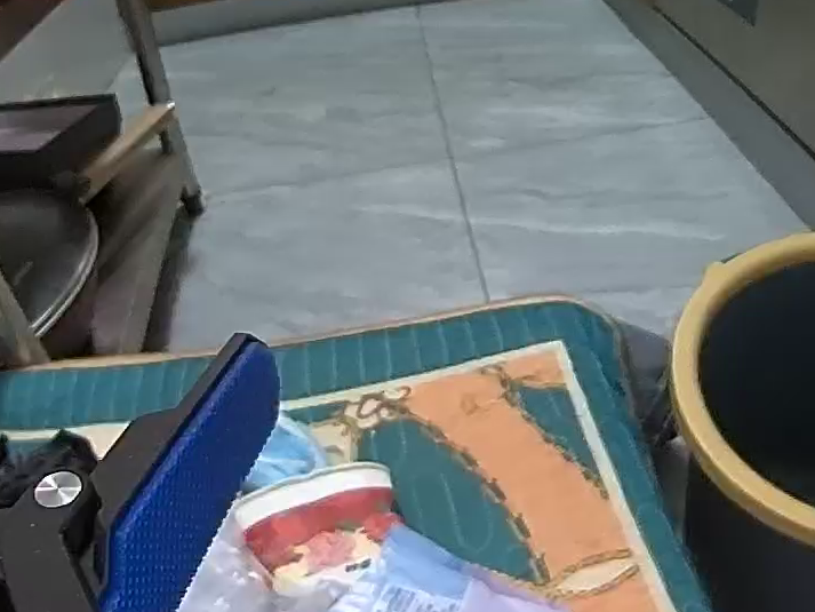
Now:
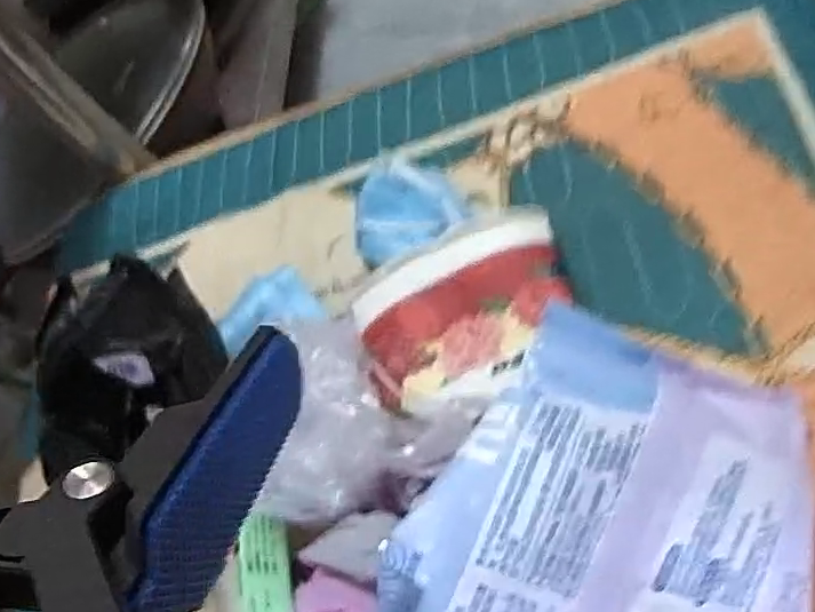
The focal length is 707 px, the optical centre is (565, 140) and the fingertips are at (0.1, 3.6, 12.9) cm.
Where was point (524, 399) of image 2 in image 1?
[377, 581]
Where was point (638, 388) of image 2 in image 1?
[455, 585]
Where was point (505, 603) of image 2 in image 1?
out of view
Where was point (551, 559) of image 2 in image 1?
out of view
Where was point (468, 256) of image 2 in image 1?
[328, 489]
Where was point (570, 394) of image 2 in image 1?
[408, 582]
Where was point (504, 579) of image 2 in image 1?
out of view
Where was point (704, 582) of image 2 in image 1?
out of view
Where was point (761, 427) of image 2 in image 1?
out of view
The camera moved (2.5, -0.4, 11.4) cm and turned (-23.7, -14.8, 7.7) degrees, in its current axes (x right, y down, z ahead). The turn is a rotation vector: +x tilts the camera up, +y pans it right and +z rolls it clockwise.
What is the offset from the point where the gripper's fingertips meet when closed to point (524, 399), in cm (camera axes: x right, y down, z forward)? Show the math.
Match in image 1: (377, 581)
Lens distortion: too large to triangulate
Depth: about 19.6 cm
Right of the camera: about -1.2 cm
Down from the camera: about 7.5 cm
From the fingertips = (right, down, depth) - fingertips = (-1.2, 7.5, 19.6) - (0.1, 3.6, 12.9) = (-1.3, 3.9, 6.7) cm
Would the fingertips close on that exact spot? no
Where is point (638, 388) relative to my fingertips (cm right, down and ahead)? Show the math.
Match in image 1: (455, 585)
Lens distortion: too large to triangulate
Depth: about 20.7 cm
Right of the camera: about 2.3 cm
Down from the camera: about 7.6 cm
From the fingertips = (right, down, depth) - fingertips = (2.3, 7.6, 20.7) - (0.1, 3.6, 12.9) = (2.2, 4.0, 7.8) cm
Would the fingertips close on that exact spot? no
